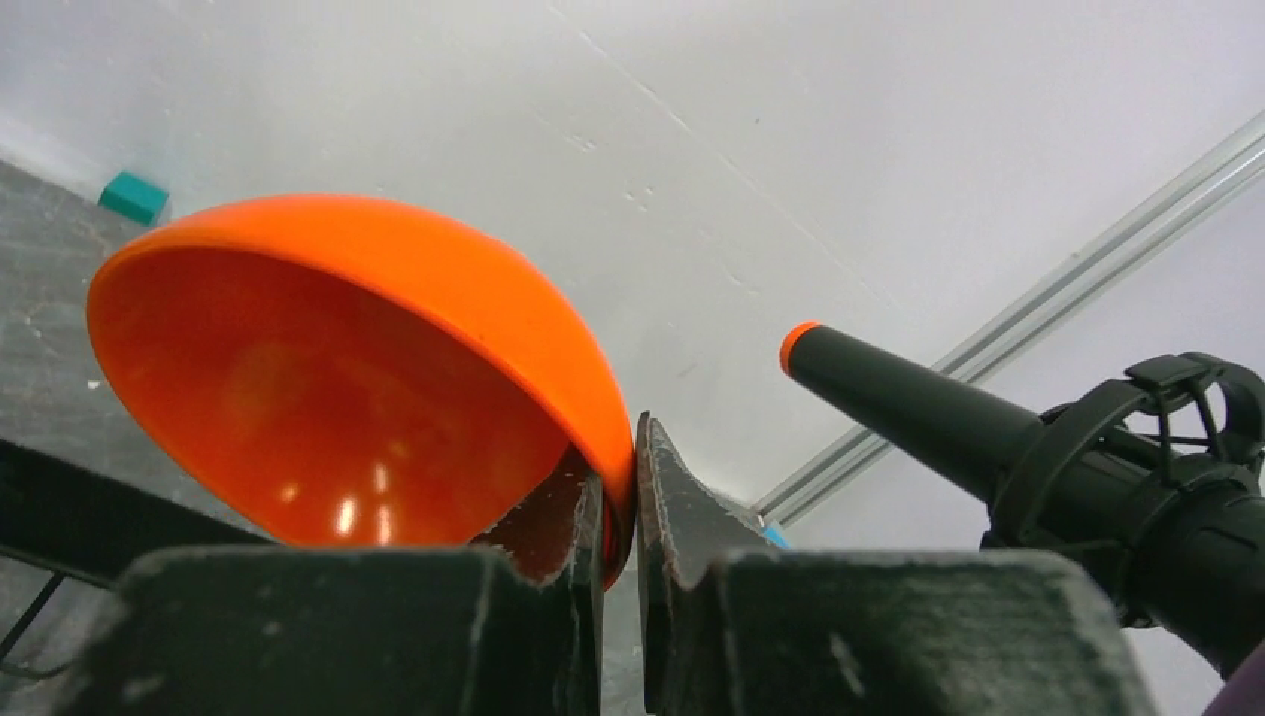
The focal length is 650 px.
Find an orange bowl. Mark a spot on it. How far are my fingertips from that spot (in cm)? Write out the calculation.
Where the fingertips would meet: pixel (622, 433), depth ≈ 15.0 cm
Orange bowl: pixel (349, 357), depth ≈ 16.4 cm
Ahead = object depth - fingertip depth = 16.4 - 15.0 = 1.4 cm
Right of the fingertips ≈ -7.0 cm
Down from the fingertips ≈ -1.8 cm
Distance = √(ahead² + right² + down²) = √(1.4² + (-7.0)² + (-1.8)²) = 7.4 cm
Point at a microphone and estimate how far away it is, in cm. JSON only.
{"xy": [1147, 510], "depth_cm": 16.4}
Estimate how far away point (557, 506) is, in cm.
9.3
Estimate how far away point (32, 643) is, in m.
0.20
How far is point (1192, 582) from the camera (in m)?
0.16
